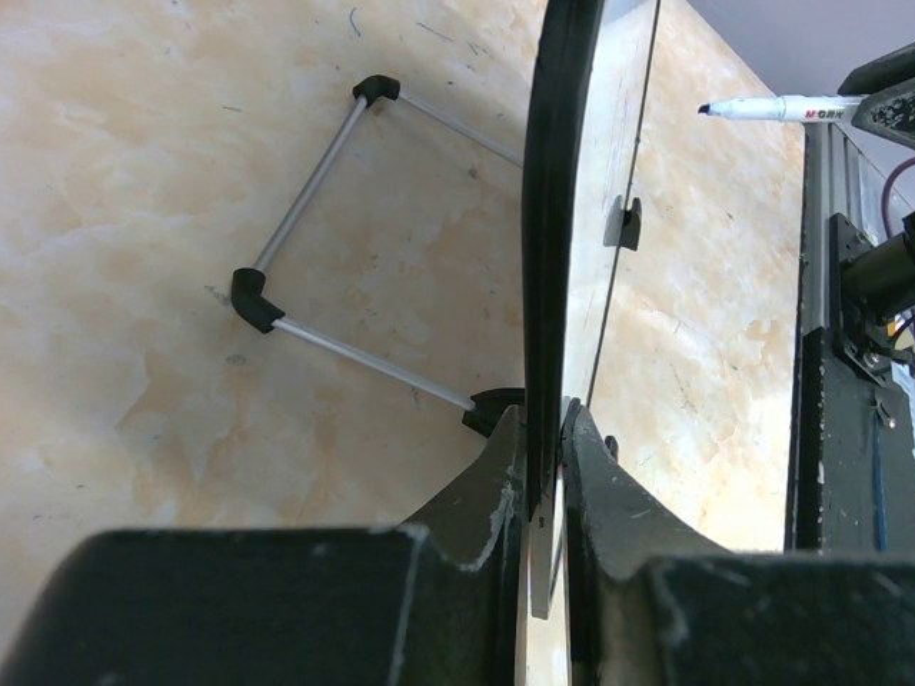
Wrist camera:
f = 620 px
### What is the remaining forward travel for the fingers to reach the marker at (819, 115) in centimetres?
13.7

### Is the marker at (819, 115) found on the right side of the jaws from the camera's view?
Yes.

